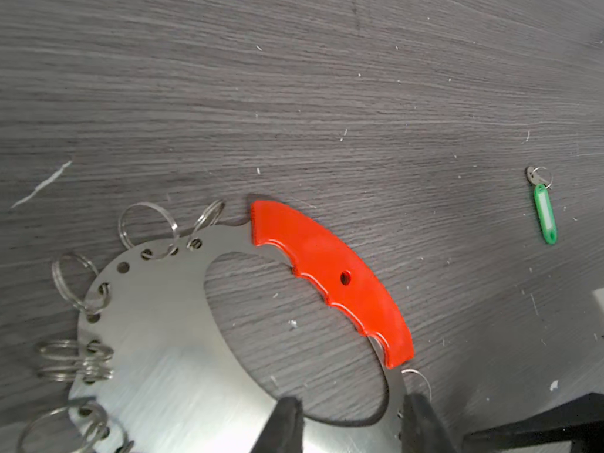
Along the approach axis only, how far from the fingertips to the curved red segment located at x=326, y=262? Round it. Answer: Estimated 10cm.
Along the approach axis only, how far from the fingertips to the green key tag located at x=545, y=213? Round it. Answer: Estimated 23cm.
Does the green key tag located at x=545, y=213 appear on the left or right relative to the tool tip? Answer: The green key tag located at x=545, y=213? right.
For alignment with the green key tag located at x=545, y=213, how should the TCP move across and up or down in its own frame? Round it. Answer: Go 17cm to the right and 7cm down.
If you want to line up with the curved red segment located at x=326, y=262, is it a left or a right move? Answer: Looks like left.
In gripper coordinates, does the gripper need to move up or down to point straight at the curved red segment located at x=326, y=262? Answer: Move the gripper down.
